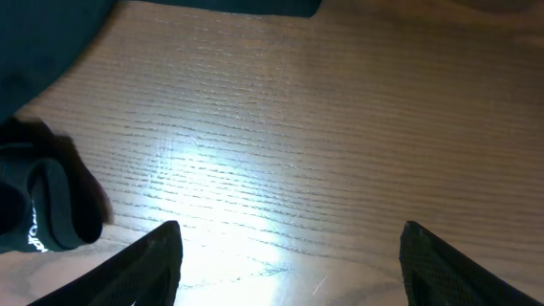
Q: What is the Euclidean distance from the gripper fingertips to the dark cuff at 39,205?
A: It measures 19.1 cm.
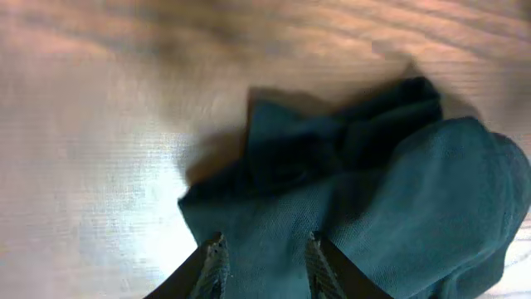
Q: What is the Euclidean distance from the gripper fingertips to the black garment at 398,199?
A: It measures 10.6 cm.
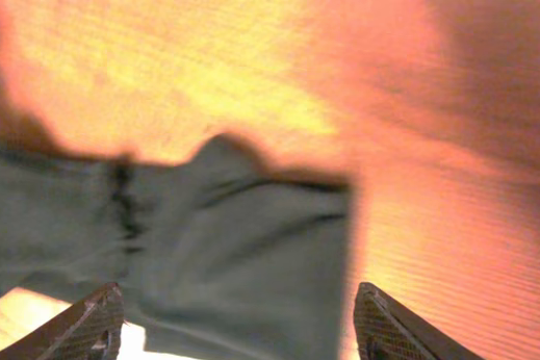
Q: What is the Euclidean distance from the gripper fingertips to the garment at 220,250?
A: It measures 20.6 cm.
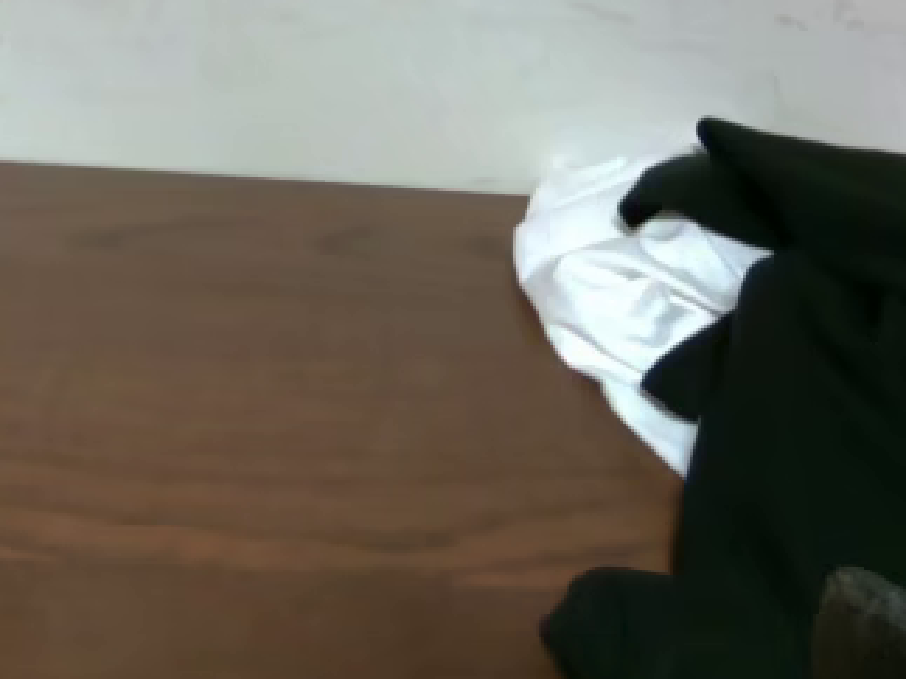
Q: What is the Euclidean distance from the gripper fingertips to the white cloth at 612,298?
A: It measures 38.3 cm.
